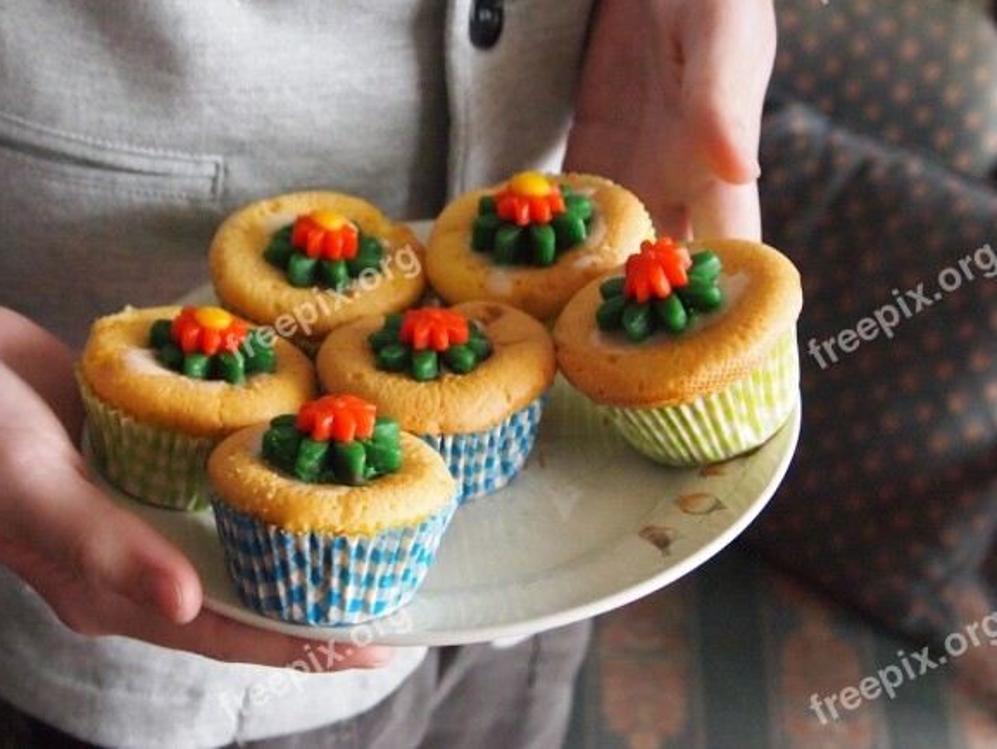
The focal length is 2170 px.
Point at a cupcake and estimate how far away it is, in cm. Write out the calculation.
Position in the image: (328, 513)
Opposite edges: (214, 520), (456, 503)
Apparent span = sqrt((456 - 214)^2 + (520 - 503)^2) = 243 px
Real span ≈ 6.4 cm
Distance from the camera = focal length * real span / apparent span = 2170 * 6.4 / 243 = 57.2 cm
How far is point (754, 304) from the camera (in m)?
0.612
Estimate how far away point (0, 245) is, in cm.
68.5
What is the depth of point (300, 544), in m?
0.570
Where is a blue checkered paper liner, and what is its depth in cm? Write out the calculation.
Position in the image: (326, 566)
Opposite edges: (228, 566), (428, 566)
Apparent span = 428 - 228 = 200 px
Real span ≈ 5.3 cm
Distance from the camera = focal length * real span / apparent span = 2170 * 5.3 / 200 = 57.5 cm
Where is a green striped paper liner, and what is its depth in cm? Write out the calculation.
Position in the image: (716, 415)
Opposite edges: (632, 446), (797, 383)
Apparent span = sqrt((797 - 632)^2 + (446 - 383)^2) = 177 px
Real span ≈ 5.0 cm
Distance from the camera = focal length * real span / apparent span = 2170 * 5.0 / 177 = 61.3 cm
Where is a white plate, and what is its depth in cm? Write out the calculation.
Position in the image: (540, 534)
Opposite edges: (204, 591), (773, 492)
Apparent span = sqrt((773 - 204)^2 + (591 - 492)^2) = 578 px
Real span ≈ 15.9 cm
Distance from the camera = focal length * real span / apparent span = 2170 * 15.9 / 578 = 59.7 cm
